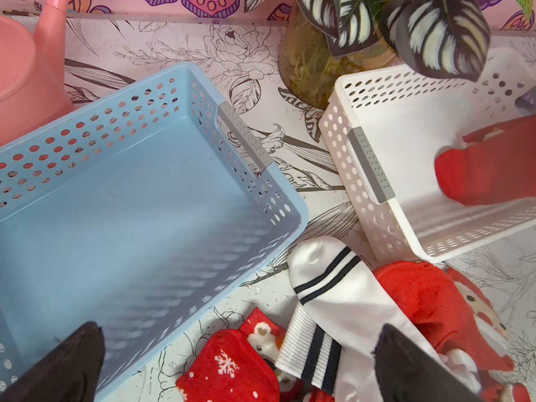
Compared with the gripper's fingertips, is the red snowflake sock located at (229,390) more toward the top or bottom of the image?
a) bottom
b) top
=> a
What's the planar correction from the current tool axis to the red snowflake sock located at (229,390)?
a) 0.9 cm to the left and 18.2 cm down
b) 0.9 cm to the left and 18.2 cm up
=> a
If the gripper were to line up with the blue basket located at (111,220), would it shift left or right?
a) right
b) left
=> b
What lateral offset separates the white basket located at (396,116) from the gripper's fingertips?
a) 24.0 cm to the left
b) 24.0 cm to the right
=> b
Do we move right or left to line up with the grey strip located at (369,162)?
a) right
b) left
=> a
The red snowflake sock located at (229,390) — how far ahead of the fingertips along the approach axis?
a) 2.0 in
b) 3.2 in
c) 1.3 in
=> b
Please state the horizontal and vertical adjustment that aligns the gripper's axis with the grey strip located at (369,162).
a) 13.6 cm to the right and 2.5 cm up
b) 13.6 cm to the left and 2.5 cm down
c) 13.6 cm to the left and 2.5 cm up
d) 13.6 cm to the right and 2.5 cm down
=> d
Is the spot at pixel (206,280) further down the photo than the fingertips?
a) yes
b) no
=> b
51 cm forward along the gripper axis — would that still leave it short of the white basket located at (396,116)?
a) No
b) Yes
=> a
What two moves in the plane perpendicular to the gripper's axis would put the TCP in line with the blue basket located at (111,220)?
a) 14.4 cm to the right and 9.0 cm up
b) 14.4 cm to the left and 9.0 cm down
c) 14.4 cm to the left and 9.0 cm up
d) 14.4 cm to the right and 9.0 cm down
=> b
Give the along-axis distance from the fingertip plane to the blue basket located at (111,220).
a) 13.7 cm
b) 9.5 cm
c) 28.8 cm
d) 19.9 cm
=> d
